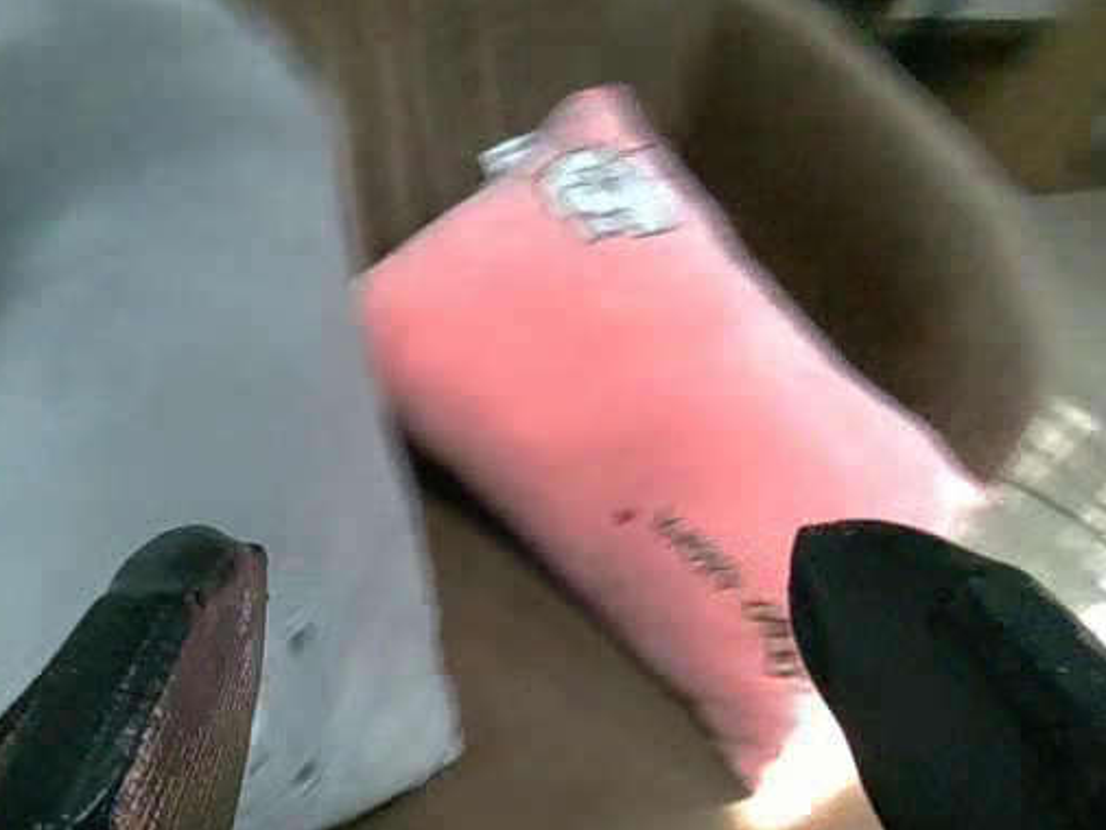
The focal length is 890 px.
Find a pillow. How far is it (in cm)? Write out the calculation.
Location: (584, 348)
Edges: (540, 549), (792, 310)
Apparent size = √((792 − 540)² + (549 − 310)²) = 347 px
Actual size ≈ 20.2 cm
Distance from the camera = focal length × actual size / apparent size = 890 × 20.2 / 347 = 51.8 cm
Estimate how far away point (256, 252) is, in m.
0.372
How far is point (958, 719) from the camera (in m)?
0.073
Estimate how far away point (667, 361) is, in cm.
49.3
